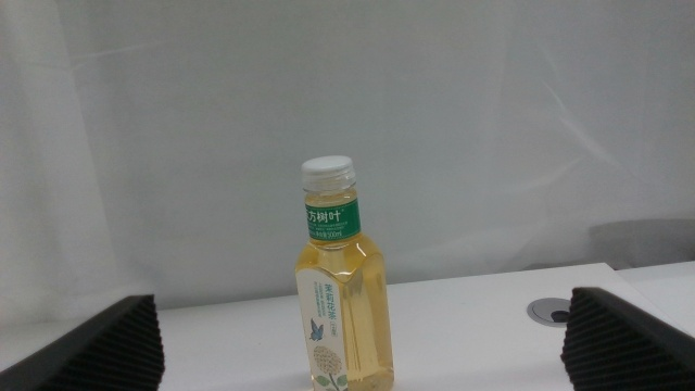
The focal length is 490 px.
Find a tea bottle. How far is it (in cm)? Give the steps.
Position in the image: (339, 314)
Edges: (295, 278), (385, 271)
Span in the image = sqrt((385 - 295)**2 + (278 - 271)**2) = 90 px
Real span ~ 7.1 cm
Distance = focal length * real span / span in the image = 490 * 7.1 / 90 = 38.7 cm
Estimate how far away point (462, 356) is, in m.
0.451
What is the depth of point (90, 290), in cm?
61.4
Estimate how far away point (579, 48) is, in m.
0.556
